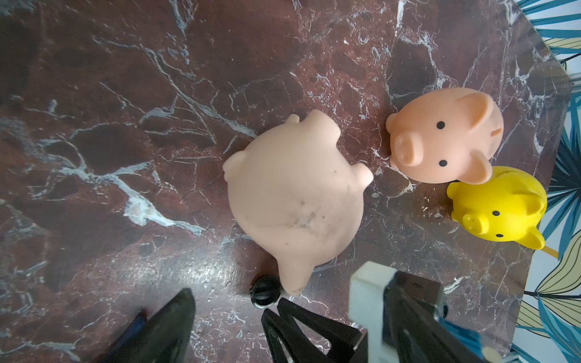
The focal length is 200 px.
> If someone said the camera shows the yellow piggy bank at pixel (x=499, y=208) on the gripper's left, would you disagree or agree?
disagree
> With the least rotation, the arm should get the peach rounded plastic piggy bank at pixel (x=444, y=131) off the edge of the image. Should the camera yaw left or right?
left
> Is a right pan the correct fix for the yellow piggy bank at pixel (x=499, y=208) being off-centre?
yes
